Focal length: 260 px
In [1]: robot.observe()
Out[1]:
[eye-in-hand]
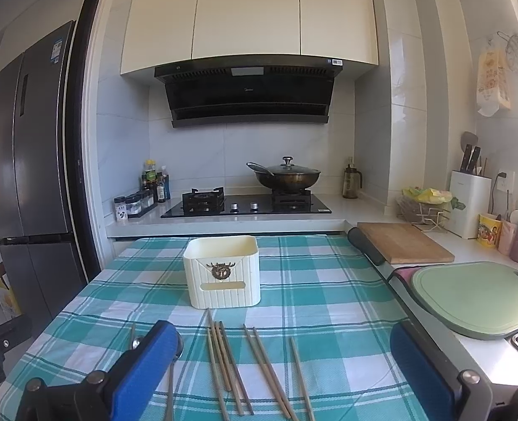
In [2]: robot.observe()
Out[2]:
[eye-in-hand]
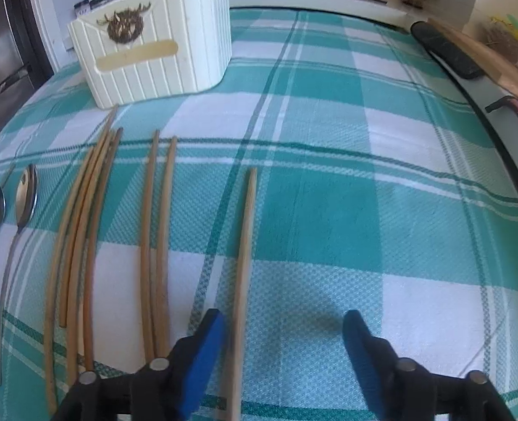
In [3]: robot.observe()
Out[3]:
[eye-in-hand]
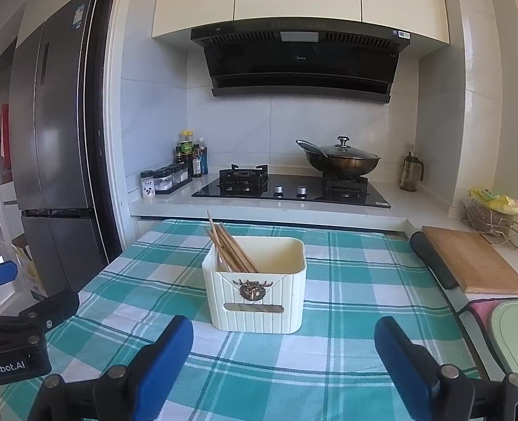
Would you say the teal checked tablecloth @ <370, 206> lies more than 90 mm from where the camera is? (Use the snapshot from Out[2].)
Yes.
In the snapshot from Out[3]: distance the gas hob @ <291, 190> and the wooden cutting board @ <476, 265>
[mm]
It comes to 748 mm.
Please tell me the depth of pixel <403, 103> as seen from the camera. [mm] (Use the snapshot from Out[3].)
Its depth is about 1145 mm.
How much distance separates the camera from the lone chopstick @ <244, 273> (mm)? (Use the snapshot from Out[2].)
About 134 mm from the camera.
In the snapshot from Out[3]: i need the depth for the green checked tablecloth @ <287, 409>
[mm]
Approximately 267 mm.
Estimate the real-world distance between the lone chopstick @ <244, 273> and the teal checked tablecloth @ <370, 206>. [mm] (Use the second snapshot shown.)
Best guess: 93 mm.
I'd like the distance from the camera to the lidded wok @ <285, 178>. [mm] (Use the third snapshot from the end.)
That's 1151 mm.
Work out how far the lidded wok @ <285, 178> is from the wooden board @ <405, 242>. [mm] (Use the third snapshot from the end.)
617 mm or so.
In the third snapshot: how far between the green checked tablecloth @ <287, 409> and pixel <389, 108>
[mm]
Around 1382 mm.
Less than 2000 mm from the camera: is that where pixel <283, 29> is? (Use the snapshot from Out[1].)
Yes.
